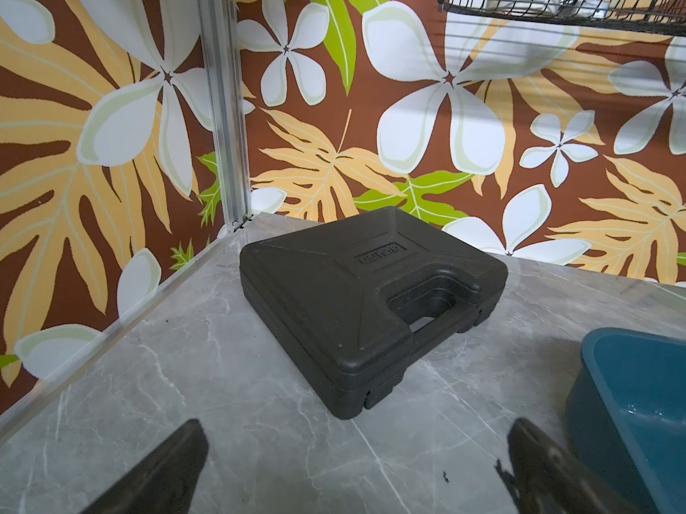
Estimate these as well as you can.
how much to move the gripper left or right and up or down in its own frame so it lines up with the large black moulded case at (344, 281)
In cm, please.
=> 1.0 cm to the left; 5.0 cm down
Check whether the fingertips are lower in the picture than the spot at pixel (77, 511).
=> no
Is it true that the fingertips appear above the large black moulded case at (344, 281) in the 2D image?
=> no
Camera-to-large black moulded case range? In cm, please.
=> 27.6 cm
